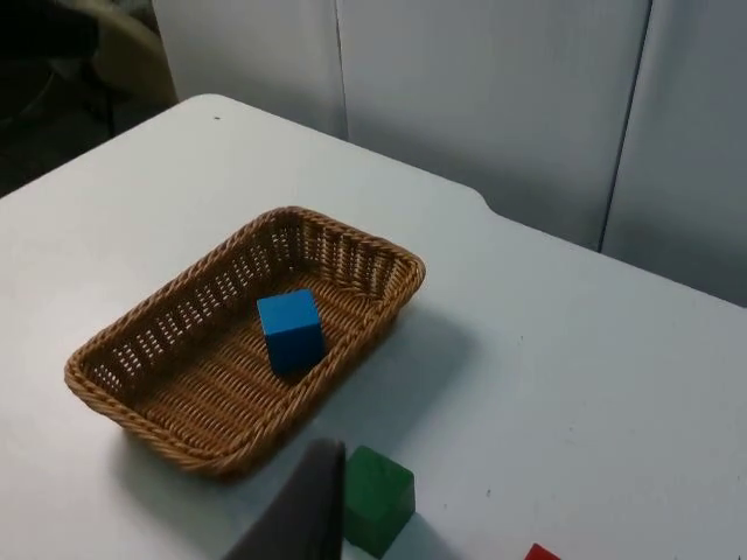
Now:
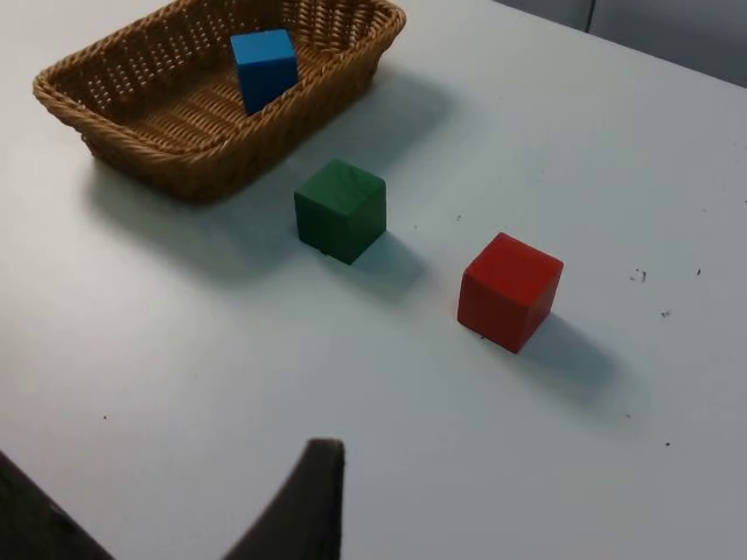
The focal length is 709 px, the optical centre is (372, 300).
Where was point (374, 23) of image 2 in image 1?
[394, 273]
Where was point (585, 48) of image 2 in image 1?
[603, 272]
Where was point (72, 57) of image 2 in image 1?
[104, 335]
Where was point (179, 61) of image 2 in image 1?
[207, 313]
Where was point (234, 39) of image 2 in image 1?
[259, 302]
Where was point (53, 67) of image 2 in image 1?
[85, 347]
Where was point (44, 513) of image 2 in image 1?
out of view
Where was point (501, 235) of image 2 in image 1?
[535, 547]
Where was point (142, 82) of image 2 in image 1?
[172, 341]
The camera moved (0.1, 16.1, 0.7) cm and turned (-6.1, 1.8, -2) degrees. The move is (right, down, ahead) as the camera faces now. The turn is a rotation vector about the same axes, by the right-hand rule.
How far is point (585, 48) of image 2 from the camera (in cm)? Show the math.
Same point in image 1: (603, 272)
Lens distortion: small
Without the rotation = (603, 272) rotated by (6.1, -1.8, 2) degrees = (583, 204)
Shift in y = 204 - 48 = 156 px
Pixels from centre = 204 - 300 = -96 px
Depth = (focal length · move down - pixels from centre · move ahead) / shift = (709 · 16.1 - (-96) · 0.7) / 156 = (11414.9 - (-67.2)) / 156 = 11482.1 / 156 = 73.6 cm
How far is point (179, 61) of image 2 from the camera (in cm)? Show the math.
Same point in image 1: (207, 313)
Lens distortion: small
Without the rotation = (207, 313) rotated by (6.1, -1.8, 2) degrees = (184, 231)
Shift in y = 231 - 61 = 170 px
Pixels from centre = 231 - 300 = -69 px
Depth = (focal length · move down - pixels from centre · move ahead) / shift = (709 · 16.1 - (-69) · 0.7) / 170 = (11414.9 - (-48.3)) / 170 = 11463.2 / 170 = 67.4 cm
